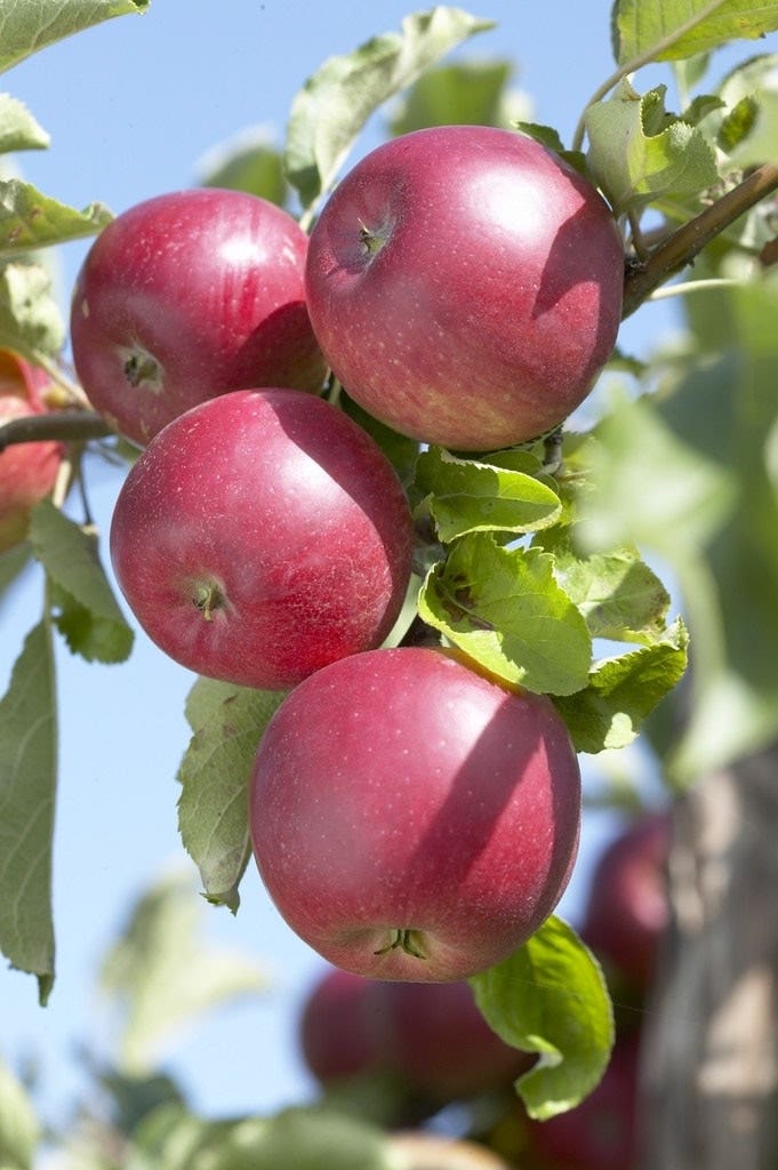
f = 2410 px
**Question:** I'm curious how wide the red apple located at (414, 814) is. Give it in centimetres. Leave out the unit.
**Answer:** 7.3

**Question:** Width across the apple cluster, please. Give it in centimetres. Leave out the unit.
**Answer:** 10.5

**Question:** Now find how far the apple cluster located at (329, 519) is from the green leaf located at (221, 782). Give it in centimetres. Leave out the unit.
**Answer:** 8.0

**Question:** Depth reading at the sunlit leaf located at (363, 93)? Give it in centimetres. Leave out the unit.
**Answer:** 67.9

